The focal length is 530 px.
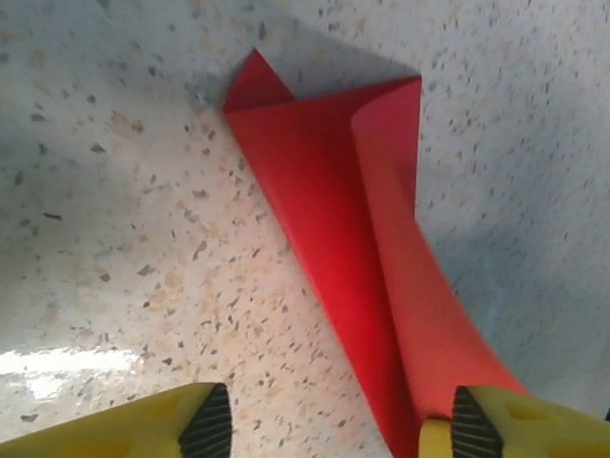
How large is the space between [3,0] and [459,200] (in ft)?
0.524

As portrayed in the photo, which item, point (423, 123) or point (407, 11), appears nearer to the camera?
point (407, 11)

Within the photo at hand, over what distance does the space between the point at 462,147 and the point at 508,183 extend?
0.048 metres

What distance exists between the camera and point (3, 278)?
99 millimetres

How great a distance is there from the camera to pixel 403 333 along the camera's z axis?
6.63 inches

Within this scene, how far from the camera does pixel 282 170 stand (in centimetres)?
13.2

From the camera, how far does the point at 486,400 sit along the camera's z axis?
0.079 metres

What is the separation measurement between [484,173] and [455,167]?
22mm

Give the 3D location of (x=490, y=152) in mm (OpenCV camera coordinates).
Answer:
(74, -30, 204)

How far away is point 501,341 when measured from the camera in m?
0.282

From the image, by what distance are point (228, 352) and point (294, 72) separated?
0.248ft

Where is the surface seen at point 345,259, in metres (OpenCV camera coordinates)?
(0.012, 0.009, 0.158)

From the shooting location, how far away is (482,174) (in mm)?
205

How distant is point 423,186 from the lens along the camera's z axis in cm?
18.0

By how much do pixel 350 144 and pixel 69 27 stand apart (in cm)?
7.6

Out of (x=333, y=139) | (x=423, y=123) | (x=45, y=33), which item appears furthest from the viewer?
(x=423, y=123)

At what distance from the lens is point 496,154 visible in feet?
0.679

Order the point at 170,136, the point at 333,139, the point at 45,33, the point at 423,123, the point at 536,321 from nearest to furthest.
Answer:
the point at 45,33, the point at 170,136, the point at 333,139, the point at 423,123, the point at 536,321

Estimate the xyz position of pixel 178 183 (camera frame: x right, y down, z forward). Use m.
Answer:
(-0.027, -0.010, 0.116)

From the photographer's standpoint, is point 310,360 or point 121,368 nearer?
point 121,368

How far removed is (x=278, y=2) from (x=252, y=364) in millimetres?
97

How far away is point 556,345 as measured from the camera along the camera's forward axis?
1.180ft

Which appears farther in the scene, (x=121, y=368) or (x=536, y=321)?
(x=536, y=321)
